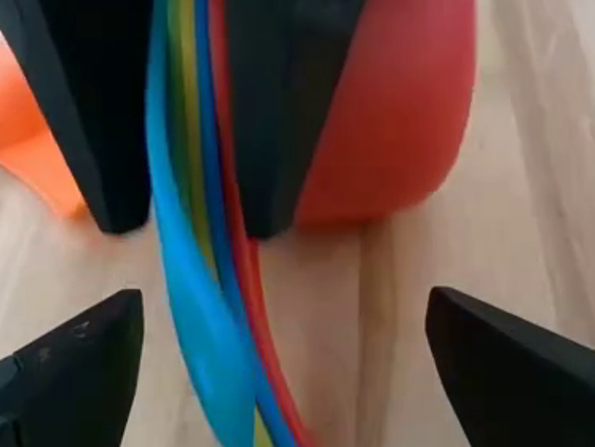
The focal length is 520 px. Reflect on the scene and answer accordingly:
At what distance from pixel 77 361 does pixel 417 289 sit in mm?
101

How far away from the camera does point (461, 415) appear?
97 mm

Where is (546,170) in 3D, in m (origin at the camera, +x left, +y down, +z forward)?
(-0.074, -0.016, 0.166)

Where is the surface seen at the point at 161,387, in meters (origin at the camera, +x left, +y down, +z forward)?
(0.039, 0.047, 0.144)

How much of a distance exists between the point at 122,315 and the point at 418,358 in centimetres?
8.1

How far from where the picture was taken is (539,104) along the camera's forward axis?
0.597 feet

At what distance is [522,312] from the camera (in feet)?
0.47

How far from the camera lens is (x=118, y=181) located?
0.327 ft

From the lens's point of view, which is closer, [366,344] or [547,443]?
[547,443]

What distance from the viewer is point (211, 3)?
3.51 inches

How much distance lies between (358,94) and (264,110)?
0.104ft

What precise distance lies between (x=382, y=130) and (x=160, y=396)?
9.4cm

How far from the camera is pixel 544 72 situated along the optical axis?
0.623 feet

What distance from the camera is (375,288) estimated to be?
15.2 cm

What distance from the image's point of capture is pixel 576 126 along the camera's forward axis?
0.17m

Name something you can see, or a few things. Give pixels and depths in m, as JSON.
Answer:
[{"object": "red bowl", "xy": [397, 96], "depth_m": 0.107}]

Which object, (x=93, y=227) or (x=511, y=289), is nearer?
(x=511, y=289)

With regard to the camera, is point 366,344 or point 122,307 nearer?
point 122,307
